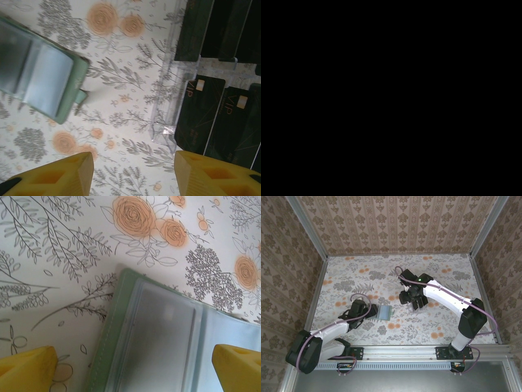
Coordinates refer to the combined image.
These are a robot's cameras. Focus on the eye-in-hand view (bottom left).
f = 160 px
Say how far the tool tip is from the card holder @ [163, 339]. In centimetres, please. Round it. Approximately 3 cm.
